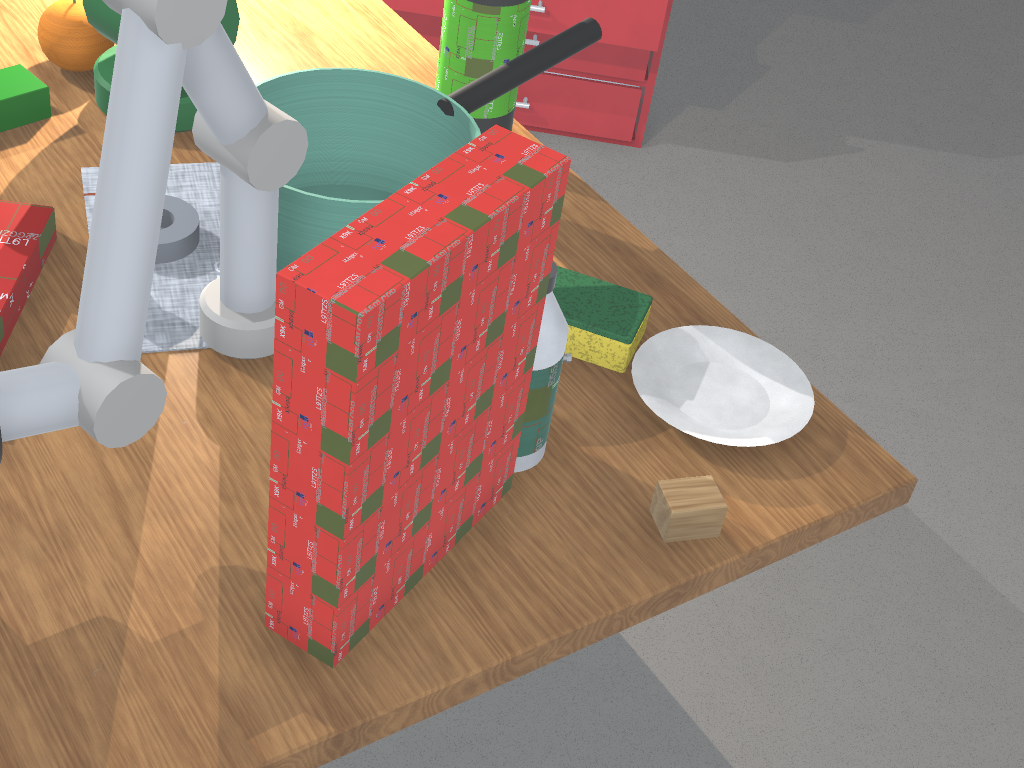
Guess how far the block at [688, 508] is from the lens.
0.975 m or so.

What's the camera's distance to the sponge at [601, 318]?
Its depth is about 1.115 m.

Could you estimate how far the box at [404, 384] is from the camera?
Approximately 0.777 m.

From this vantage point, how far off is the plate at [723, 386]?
Maybe 1.122 m.

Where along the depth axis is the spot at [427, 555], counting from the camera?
Around 0.925 m.

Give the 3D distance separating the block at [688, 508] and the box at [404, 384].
The distance is about 0.279 m.

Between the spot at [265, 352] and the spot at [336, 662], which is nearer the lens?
The spot at [336, 662].

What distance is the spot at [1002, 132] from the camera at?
Maybe 3.505 m.

